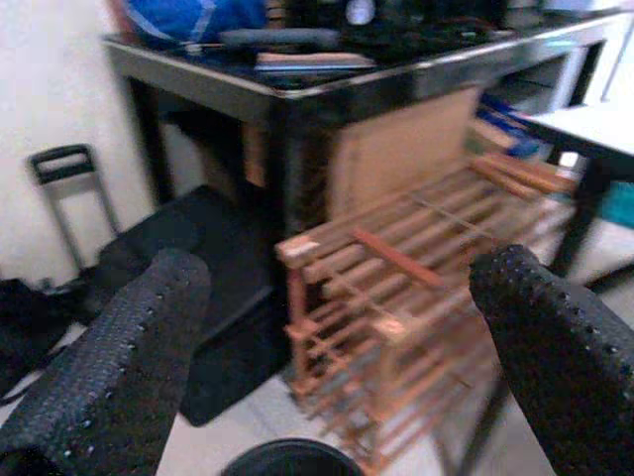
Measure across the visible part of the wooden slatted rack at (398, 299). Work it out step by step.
True size: about 66.7 cm
Edges: (293, 391), (549, 169)
Size in the image = sqrt((549 - 293)^2 + (391 - 169)^2) = 339 px
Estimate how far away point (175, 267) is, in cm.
8.6
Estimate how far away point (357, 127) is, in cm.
65.5
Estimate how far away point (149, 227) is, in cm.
96.5
